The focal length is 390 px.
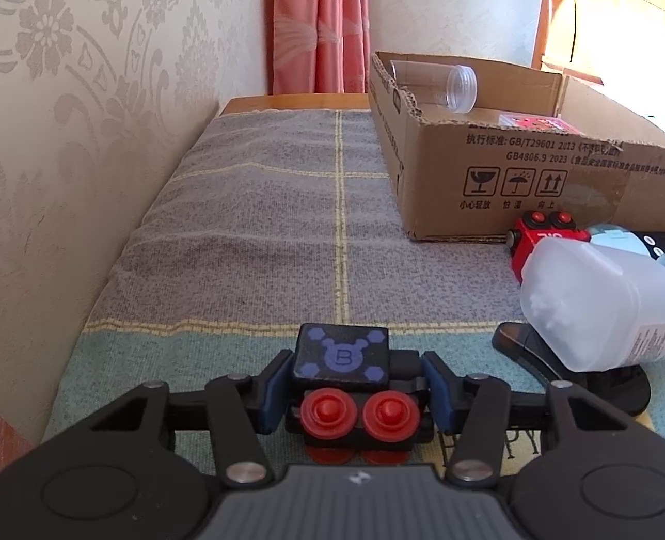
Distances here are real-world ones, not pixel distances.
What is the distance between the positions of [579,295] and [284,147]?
26.0cm

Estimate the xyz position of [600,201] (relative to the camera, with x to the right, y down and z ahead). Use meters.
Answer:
(0.178, -0.046, 0.209)

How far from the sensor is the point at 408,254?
222 millimetres

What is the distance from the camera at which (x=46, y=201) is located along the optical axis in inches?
5.92

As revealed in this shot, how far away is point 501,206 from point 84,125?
250 millimetres

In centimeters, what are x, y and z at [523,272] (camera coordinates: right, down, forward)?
(9.6, 0.2, 17.7)

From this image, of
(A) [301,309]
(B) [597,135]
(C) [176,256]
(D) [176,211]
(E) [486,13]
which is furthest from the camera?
(E) [486,13]

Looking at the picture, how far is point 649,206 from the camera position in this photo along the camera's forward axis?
0.694 feet

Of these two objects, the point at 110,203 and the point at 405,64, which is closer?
the point at 110,203

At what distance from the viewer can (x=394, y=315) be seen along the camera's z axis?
0.624ft

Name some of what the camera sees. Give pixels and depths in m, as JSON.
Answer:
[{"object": "small black toy car", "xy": [348, 376], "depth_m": 0.127}]

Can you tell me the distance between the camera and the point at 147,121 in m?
0.262

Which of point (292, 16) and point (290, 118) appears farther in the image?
point (292, 16)

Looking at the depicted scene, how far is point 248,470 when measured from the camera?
6.2cm

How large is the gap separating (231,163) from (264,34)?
610 mm

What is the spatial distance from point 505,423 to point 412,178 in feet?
0.504

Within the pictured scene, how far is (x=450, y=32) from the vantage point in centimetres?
121.3

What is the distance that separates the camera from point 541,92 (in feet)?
1.268
